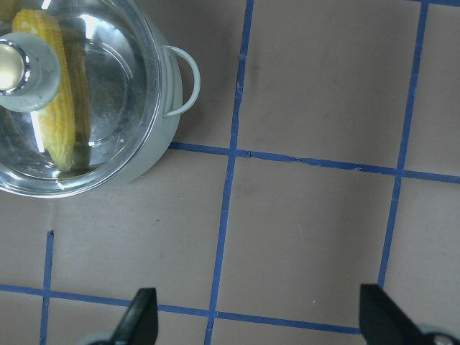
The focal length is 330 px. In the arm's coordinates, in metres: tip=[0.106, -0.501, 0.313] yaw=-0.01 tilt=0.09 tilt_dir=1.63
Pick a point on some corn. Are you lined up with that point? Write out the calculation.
Corn: pixel (58, 108)
Spot straight below the gripper: (242, 208)
Error right in the picture ≈ -0.210 m
Error up in the picture ≈ 0.130 m
Picture right, in the arm's axes = (cos(yaw), sin(yaw)) = (cos(-0.01), sin(-0.01)) = (1.000, -0.010)
Picture up, in the arm's axes = (-sin(yaw), cos(yaw)) = (0.010, 1.000)
Move = error right × picture right + error up × picture up = -0.210 × (1.000, -0.010) + 0.130 × (0.010, 1.000) = (-0.209, 0.132) m
Target = tip + move = (0.106, -0.501) + (-0.209, 0.132) = (-0.103, -0.369) m
Distance to move = √((-0.209)² + 0.132²) = 0.247 m
Lined up (within 0.02 m)? 0.247 ≥ 0.02, so no
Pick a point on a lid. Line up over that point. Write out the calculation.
Lid: pixel (108, 93)
Spot straight below the gripper: (242, 208)
Error right in the picture ≈ -0.168 m
Error up in the picture ≈ 0.155 m
Picture right, in the arm's axes = (cos(yaw), sin(yaw)) = (cos(-0.01), sin(-0.01)) = (1.000, -0.010)
Picture up, in the arm's axes = (-sin(yaw), cos(yaw)) = (0.010, 1.000)
Move = error right × picture right + error up × picture up = -0.168 × (1.000, -0.010) + 0.155 × (0.010, 1.000) = (-0.166, 0.157) m
Target = tip + move = (0.106, -0.501) + (-0.166, 0.157) = (-0.060, -0.344) m
Distance to move = √((-0.166)² + 0.157²) = 0.228 m
Lined up before moving (within 0.02 m)? 0.228 ≥ 0.02, so no
